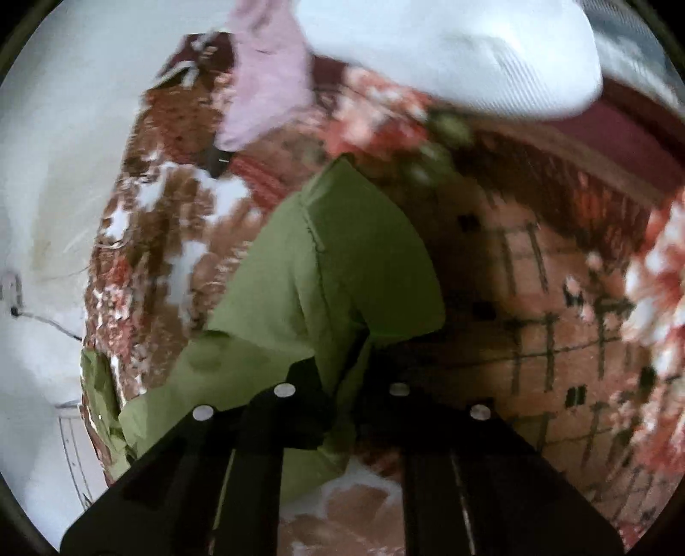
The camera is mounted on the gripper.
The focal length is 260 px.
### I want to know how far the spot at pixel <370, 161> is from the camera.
about 8.1 in

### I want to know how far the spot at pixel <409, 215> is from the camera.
about 6.9 in

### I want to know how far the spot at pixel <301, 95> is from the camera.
about 10.2 in

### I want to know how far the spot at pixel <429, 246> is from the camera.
about 6.4 in

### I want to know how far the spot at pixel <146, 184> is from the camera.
about 18.3 in

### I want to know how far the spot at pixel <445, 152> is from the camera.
about 6.5 in

